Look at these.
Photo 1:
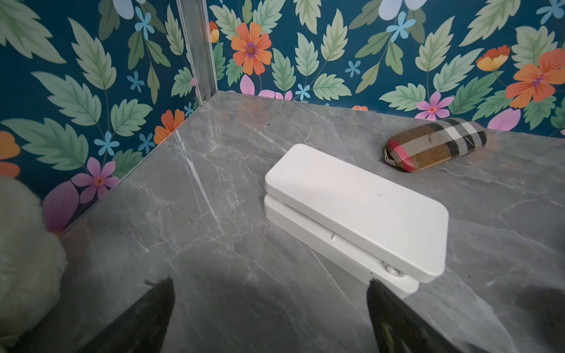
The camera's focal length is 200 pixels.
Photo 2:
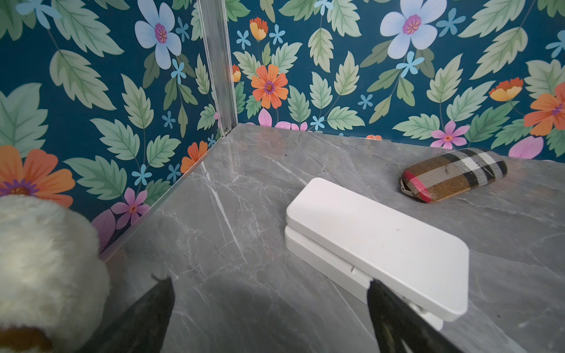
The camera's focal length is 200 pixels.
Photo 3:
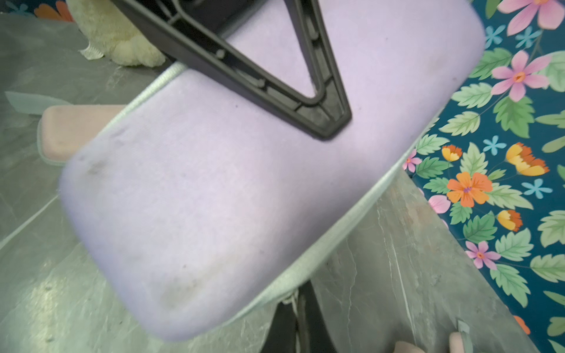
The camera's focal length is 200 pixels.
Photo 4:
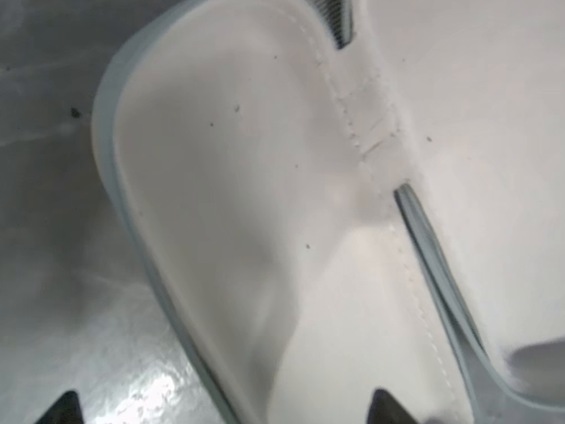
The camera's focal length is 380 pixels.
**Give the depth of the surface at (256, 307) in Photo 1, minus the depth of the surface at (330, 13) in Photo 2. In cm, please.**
-18.8 cm

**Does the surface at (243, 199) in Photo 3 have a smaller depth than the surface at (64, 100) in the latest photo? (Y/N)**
Y

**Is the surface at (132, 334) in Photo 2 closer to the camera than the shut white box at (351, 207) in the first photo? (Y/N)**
Y

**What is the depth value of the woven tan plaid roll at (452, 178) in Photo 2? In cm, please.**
roughly 26.1 cm

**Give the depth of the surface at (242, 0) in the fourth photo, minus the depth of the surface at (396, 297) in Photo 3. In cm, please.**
-21.9 cm

